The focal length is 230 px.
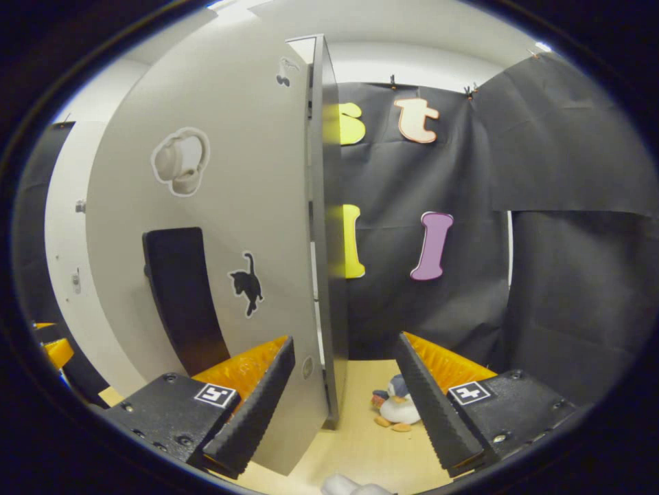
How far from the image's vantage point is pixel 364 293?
80.1cm

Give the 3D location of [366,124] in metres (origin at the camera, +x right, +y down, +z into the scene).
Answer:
(0.138, -0.550, 0.736)

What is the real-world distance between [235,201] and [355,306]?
2.402 feet

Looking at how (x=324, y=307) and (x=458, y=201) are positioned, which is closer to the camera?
(x=324, y=307)

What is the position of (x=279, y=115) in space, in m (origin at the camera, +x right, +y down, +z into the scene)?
(-0.060, -0.171, 0.205)

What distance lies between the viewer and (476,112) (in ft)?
2.09

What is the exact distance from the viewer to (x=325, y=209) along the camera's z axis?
28.4cm

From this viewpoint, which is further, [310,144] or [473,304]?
[473,304]

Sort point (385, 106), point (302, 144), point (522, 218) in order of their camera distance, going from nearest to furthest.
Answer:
point (302, 144) < point (522, 218) < point (385, 106)

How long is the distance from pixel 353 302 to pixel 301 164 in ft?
2.19

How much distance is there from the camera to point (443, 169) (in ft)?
2.34

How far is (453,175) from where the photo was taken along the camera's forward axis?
2.325 feet

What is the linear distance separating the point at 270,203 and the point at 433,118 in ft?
2.88

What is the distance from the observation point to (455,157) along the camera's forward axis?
69.7 centimetres

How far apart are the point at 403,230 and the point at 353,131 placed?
18.76 inches

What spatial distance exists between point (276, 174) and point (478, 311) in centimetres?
94.2

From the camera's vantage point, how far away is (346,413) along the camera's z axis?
46.0cm

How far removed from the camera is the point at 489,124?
22.96 inches

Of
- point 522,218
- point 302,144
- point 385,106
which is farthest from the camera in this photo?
point 385,106

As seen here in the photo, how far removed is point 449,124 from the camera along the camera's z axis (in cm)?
67.9

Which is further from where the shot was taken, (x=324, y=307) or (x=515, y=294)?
(x=515, y=294)

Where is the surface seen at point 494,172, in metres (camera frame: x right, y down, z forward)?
(0.637, -0.341, 0.632)

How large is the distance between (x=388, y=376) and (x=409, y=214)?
2.218 feet
